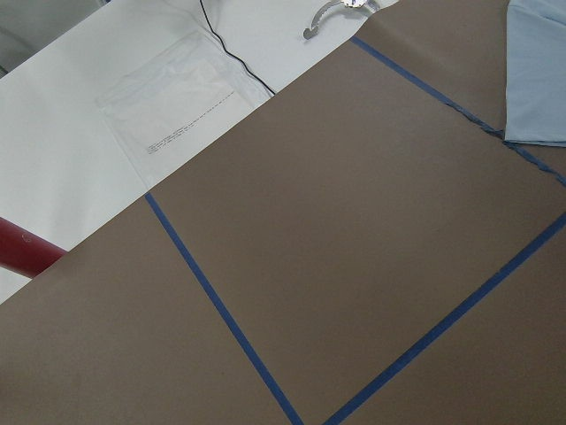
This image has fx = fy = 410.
Where along the depth axis is the spot at (401, 166), counting from the camera, in inches? Return JSON. Answer: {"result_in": 20.8}
Give me the depth of the spot at (202, 397). Report lengths in inches. Return JSON. Answer: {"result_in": 18.2}
How far apart, point to point, are the spot at (256, 250) and the spot at (108, 56), in inches? Return JSON. Answer: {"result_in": 27.4}
Distance of the spot at (230, 143) from camera < 10 inches? Return JSON. Answer: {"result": false}
What is the Euclidean distance between the spot at (401, 166) and the spot at (386, 144), in inches? Return JSON. Answer: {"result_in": 1.6}
Verify: the spot at (108, 56) has smaller depth from the camera than the spot at (508, 119). Return JSON. Answer: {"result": false}
What's the straight distance from the spot at (508, 119) over to the spot at (230, 143), in inches? Return JSON. Answer: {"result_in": 14.7}
